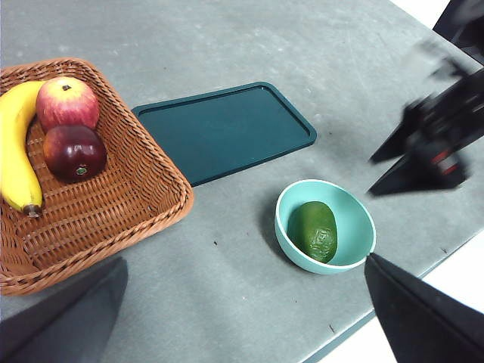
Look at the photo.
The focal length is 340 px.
I'm teleoperating. How do I nudge the gripper in its own frame to get to the red apple at pixel (66, 102)? Left 206 mm, then up 18 mm, then forward 294 mm.
Along the approach vector, what's the offset from the TCP to the avocado at pixel (314, 231)? Roughly 243 mm.
How far forward until the jaws are level with the bowl at pixel (356, 219)? Roughly 275 mm.
Looking at the fingertips, which is closer: the banana at pixel (14, 150) or the dark flat tray at pixel (228, 128)? The banana.
